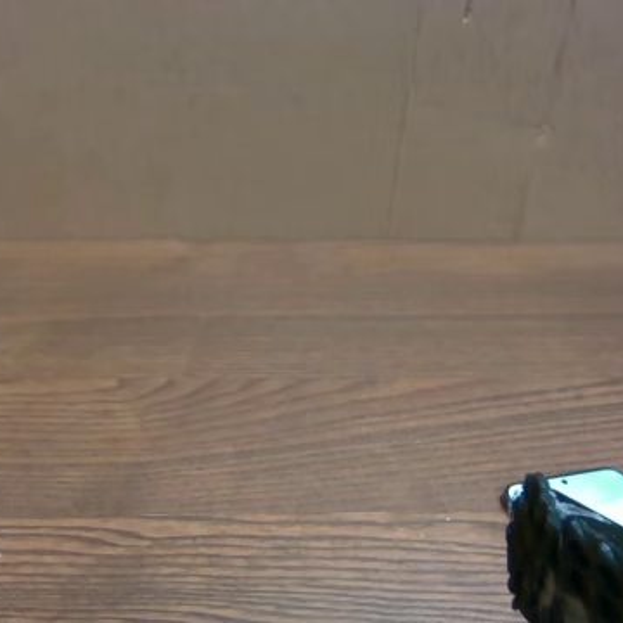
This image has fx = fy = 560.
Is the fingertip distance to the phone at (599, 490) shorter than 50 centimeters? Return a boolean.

True

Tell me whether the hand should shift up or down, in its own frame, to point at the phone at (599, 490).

Down

